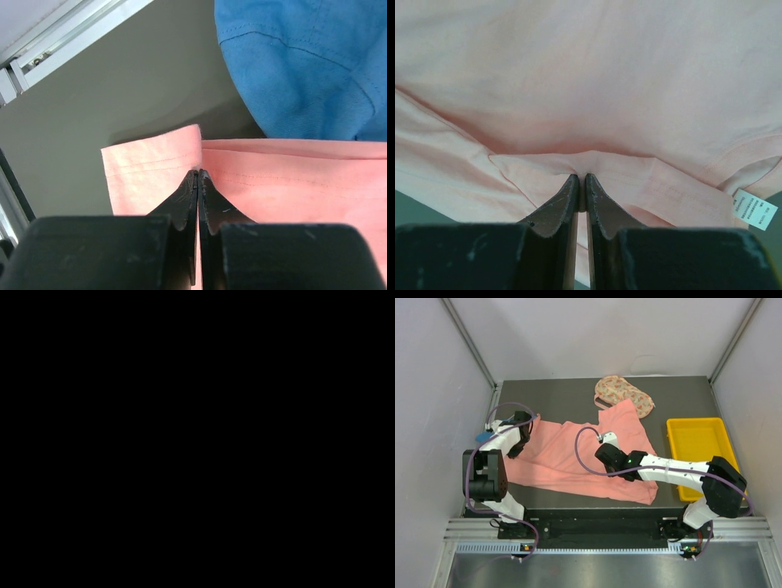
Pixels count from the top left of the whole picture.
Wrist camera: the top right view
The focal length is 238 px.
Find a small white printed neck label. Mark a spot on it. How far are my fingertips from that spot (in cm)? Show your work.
Where the fingertips would meet: pixel (582, 179), depth ≈ 14.9 cm
Small white printed neck label: pixel (754, 209), depth ≈ 21.0 cm
Forward = object depth - fingertip depth = 21.0 - 14.9 = 6.1 cm
Right of the fingertips ≈ 15.3 cm
Down from the fingertips ≈ 3.6 cm
Straight-line distance = √(forward² + right² + down²) = √(6.1² + 15.3² + 3.6²) = 16.9 cm
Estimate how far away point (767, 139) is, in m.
0.209
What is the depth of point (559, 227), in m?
0.070
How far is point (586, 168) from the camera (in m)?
0.198
